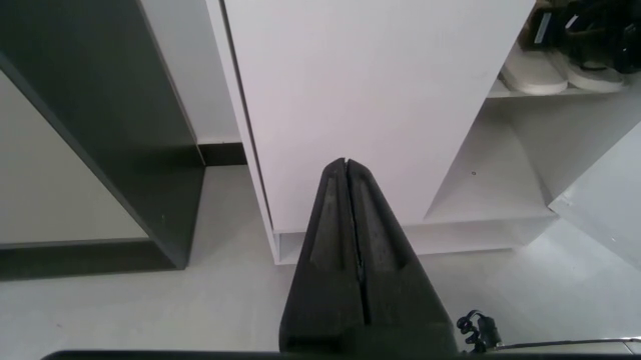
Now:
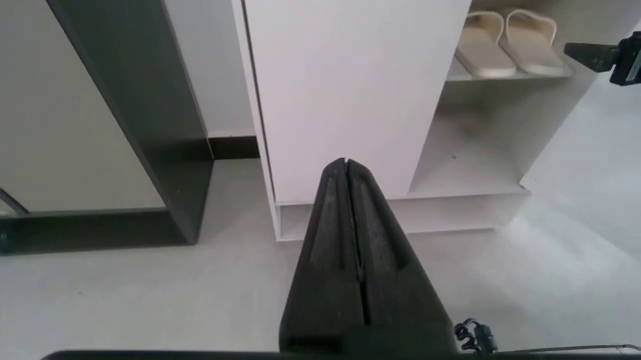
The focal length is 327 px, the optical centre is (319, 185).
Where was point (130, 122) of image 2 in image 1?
[95, 151]
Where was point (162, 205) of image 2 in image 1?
[142, 234]
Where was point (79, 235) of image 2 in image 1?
[55, 259]
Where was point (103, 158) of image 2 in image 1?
[68, 190]
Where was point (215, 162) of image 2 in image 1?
[207, 169]
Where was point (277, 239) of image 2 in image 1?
[276, 262]
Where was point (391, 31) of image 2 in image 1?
[417, 48]
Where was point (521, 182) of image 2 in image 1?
[550, 205]
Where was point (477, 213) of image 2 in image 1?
[495, 232]
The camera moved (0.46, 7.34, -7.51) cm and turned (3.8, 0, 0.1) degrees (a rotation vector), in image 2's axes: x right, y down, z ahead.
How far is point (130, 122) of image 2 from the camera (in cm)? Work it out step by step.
In image 1: (95, 151)
Lens distortion: small
Corrected for the turn = (95, 151) rotated by (-3.8, 0, -0.1) degrees = (96, 173)
Parallax in y = 173 - 122 = 51 px
Pixels from centre = 173 - 185 = -12 px
Depth = (focal length * move down - pixels from centre * move ahead) / parallax = (327 * 7.34 - (-12) * (-7.51)) / 51 = (2400.18 - 90.12) / 51 = 2310.06 / 51 = 45.3 cm
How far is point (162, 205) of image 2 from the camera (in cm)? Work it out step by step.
In image 1: (142, 234)
Lens distortion: small
Corrected for the turn = (142, 234) rotated by (-3.8, 0, -0.1) degrees = (140, 257)
Parallax in y = 257 - 205 = 52 px
Pixels from centre = 257 - 185 = 72 px
Depth = (focal length * move down - pixels from centre * move ahead) / parallax = (327 * 7.34 - 72 * (-7.51)) / 52 = (2400.18 - (-540.72)) / 52 = 2940.9 / 52 = 56.6 cm
